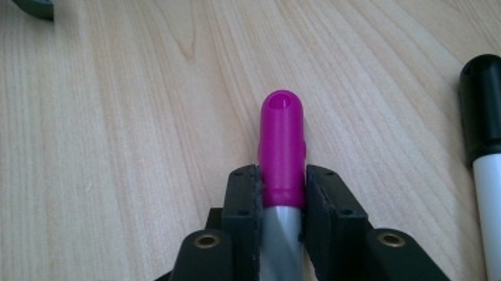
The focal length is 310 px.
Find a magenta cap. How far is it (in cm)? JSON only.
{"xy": [282, 147], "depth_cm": 9.3}
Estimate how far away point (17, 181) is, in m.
0.117
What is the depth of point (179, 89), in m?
0.133
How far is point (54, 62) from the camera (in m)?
0.139
